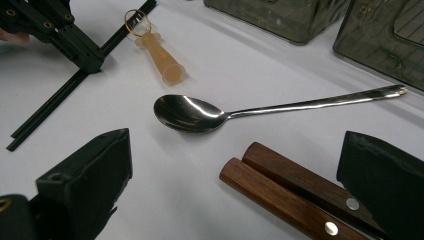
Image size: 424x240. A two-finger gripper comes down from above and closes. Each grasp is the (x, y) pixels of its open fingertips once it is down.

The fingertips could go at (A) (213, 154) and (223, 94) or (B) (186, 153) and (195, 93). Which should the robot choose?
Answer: B

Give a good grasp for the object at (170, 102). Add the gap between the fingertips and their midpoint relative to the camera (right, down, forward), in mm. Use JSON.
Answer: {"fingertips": [[188, 150], [194, 95]], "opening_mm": 50, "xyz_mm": [-14, 0, 157]}

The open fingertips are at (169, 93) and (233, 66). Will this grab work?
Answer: No

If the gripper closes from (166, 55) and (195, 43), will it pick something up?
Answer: No

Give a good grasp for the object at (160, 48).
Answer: [[141, 65], [175, 50]]

